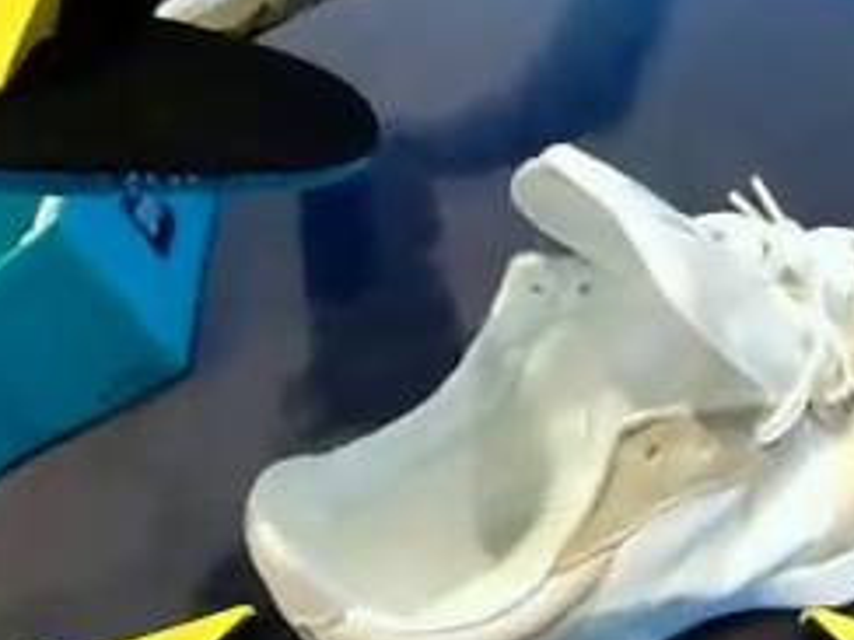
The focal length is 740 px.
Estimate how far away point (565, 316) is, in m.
0.23
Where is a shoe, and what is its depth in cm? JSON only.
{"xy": [715, 414], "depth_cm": 18.2}
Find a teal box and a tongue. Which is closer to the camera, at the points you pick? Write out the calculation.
Teal box: at (5, 340), depth ~ 38.8 cm
Tongue: at (691, 288), depth ~ 15.0 cm
Depths: 15.0 < 38.8
Answer: tongue
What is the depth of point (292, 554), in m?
0.18
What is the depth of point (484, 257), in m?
0.42
